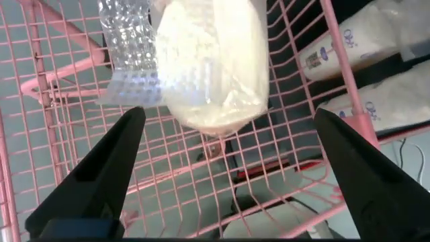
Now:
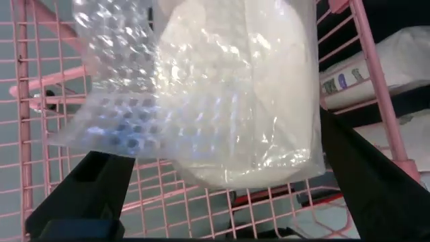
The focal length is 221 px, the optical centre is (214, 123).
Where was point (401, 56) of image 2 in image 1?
[370, 27]
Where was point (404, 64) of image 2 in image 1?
[373, 33]
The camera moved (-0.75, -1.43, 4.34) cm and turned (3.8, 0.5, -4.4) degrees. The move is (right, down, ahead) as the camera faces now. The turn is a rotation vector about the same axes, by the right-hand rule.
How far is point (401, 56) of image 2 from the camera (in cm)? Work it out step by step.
Match in image 1: (370, 27)
Lens distortion: small
Corrected for the turn = (370, 27) rotated by (-3.8, -0.5, 4.4) degrees = (370, 56)
Parallax in x = 370 - 401 = -31 px
Pixels from centre = 370 - 214 = 156 px
Depth = (focal length · move right - pixels from centre · move ahead) / parallax = (221 · (-0.75) - 156 · 4.34) / (-31) = (-165.75 - 677.04) / (-31) = -842.79 / (-31) = 27.2 cm
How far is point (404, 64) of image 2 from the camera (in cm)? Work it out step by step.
Match in image 1: (373, 33)
Lens distortion: small
Corrected for the turn = (373, 33) rotated by (-3.8, -0.5, 4.4) degrees = (372, 62)
Parallax in x = 372 - 404 = -32 px
Pixels from centre = 372 - 214 = 158 px
Depth = (focal length · move right - pixels from centre · move ahead) / parallax = (221 · (-0.75) - 158 · 4.34) / (-32) = (-165.75 - 685.72) / (-32) = -851.47 / (-32) = 26.6 cm
